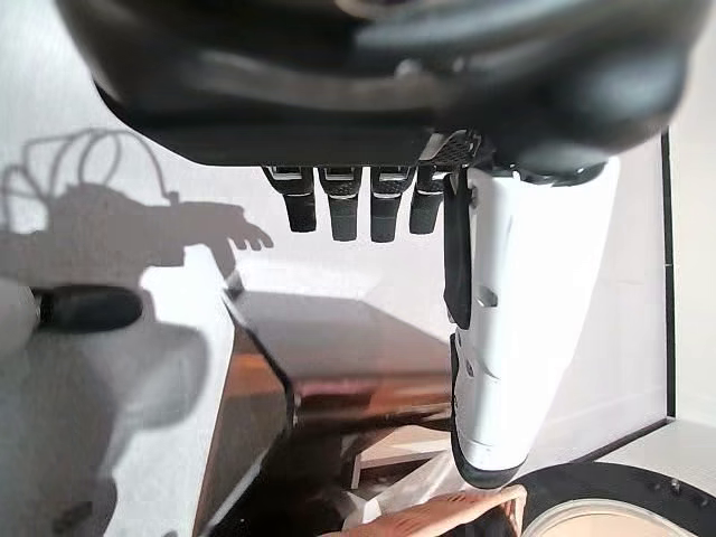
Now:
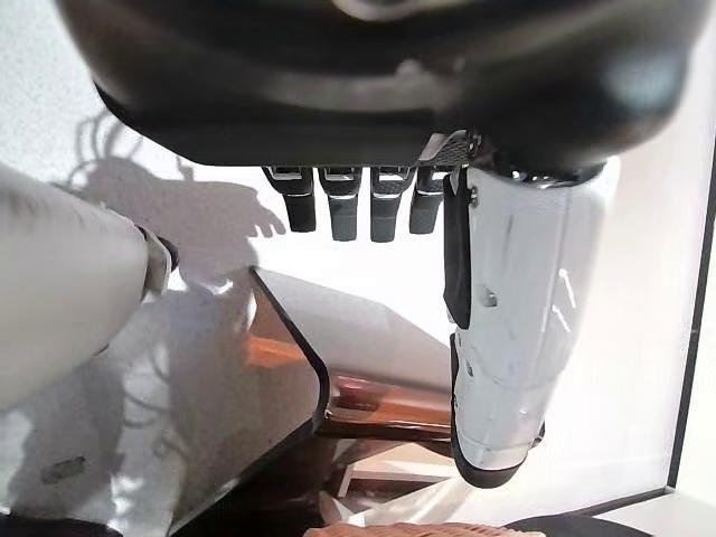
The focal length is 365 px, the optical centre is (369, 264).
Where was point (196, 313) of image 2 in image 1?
[177, 345]
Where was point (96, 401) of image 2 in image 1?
[93, 448]
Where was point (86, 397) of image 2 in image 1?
[83, 447]
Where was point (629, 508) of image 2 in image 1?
[632, 445]
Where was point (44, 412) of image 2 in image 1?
[42, 469]
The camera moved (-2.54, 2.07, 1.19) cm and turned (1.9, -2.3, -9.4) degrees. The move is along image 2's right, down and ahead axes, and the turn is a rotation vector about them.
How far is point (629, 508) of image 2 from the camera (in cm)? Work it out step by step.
In image 1: (632, 445)
Lens distortion: small
Corrected for the turn = (632, 445) rotated by (-1.9, 2.3, 9.4) degrees = (624, 510)
Shift in x = 624 - 629 = -5 px, too small to triangulate
Estimated depth: about 115.5 cm
